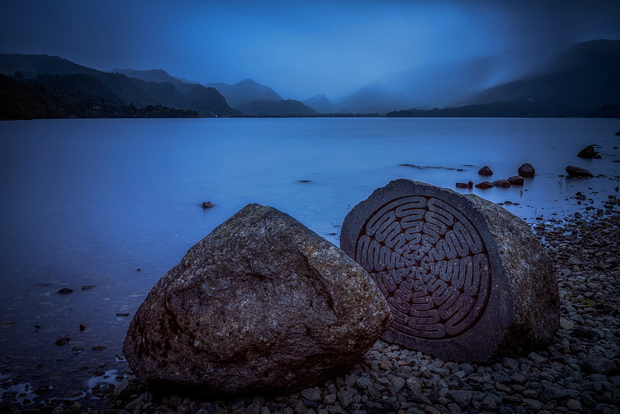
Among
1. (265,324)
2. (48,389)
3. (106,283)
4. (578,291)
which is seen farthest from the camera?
(106,283)

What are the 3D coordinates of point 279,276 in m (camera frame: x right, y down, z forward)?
(-0.31, 0.71, 4.36)

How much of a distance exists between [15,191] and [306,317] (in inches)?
753

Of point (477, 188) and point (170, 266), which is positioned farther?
point (477, 188)

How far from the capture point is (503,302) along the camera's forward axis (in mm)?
4855

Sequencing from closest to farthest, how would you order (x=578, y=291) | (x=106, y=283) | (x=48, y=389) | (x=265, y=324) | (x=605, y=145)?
(x=265, y=324) < (x=48, y=389) < (x=578, y=291) < (x=106, y=283) < (x=605, y=145)

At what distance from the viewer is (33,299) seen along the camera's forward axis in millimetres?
7277

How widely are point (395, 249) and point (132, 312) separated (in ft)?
13.8

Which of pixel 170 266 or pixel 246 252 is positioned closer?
pixel 246 252

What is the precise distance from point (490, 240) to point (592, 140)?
54893 millimetres

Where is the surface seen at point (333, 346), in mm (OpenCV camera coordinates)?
(235, 1376, 4238)

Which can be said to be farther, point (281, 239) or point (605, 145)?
point (605, 145)

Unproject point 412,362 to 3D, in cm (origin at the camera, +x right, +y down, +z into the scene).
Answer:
(123, 186, 516)

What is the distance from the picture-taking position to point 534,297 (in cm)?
501

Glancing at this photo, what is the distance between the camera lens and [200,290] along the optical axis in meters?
4.37

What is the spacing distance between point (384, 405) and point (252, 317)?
5.11 ft

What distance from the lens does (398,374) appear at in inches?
190

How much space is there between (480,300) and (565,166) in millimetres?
25121

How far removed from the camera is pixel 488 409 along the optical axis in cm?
409

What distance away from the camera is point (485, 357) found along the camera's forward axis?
16.1 feet

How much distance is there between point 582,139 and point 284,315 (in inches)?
2285

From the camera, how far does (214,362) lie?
13.9ft

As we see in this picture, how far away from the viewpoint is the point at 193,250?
4.73 metres
